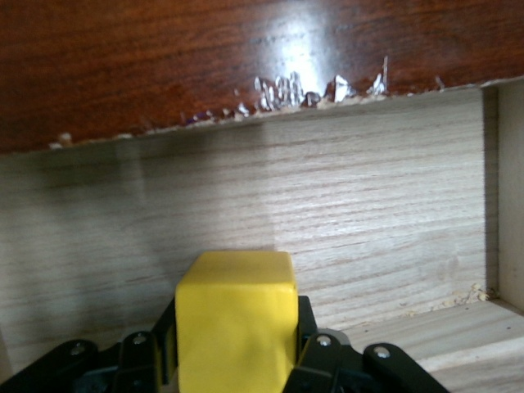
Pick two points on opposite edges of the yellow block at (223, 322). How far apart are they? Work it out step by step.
Physical span ~ 5.0 cm
Endpoints: (176, 322), (297, 322)
Span in pixels = 297 - 176 = 121 px
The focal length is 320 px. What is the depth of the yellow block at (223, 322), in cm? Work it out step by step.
Distance = focal length * physical span / span in pixels = 320 * 5.0 / 121 = 13.2 cm
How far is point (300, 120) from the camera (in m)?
0.178
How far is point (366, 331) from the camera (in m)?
0.196
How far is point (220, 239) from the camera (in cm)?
18.0
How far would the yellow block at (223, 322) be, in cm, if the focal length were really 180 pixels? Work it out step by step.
Distance = focal length * physical span / span in pixels = 180 * 5.0 / 121 = 7.4 cm
